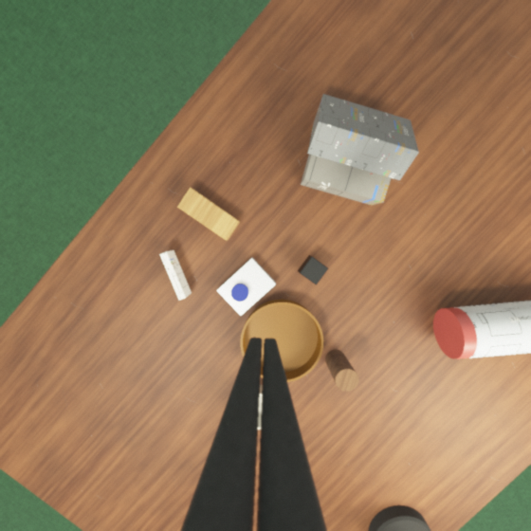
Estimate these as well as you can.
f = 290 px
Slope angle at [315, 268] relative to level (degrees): 0
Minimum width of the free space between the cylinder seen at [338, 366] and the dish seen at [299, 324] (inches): 0.6
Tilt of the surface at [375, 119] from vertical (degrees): 46
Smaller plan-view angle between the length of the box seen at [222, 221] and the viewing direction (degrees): 54
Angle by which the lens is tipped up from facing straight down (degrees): 6
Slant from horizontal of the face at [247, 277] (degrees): 0
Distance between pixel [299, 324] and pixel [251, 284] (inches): 3.4
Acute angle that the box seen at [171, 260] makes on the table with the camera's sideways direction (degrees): 69
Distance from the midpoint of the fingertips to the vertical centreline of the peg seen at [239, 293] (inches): 1.3
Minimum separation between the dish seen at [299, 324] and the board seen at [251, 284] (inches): 0.3
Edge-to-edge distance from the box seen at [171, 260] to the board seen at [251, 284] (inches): 1.5
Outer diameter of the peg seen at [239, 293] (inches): 0.9
